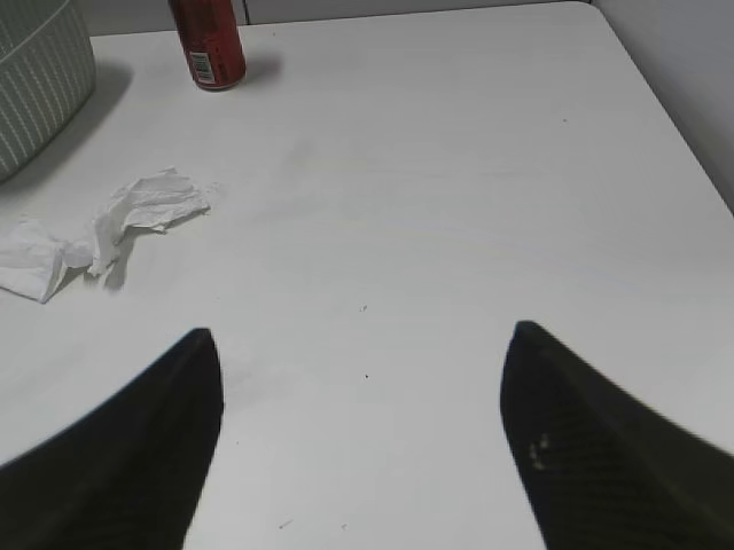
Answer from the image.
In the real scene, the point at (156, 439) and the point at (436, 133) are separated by 45.8 cm, point to point.
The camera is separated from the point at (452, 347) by 37.4 cm.
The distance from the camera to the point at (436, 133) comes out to 51.3 cm.
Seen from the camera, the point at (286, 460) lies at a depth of 33.1 cm.
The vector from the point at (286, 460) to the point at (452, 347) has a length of 12.7 cm.
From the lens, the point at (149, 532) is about 8.4 cm away.
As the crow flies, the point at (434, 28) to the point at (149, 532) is 62.3 cm.
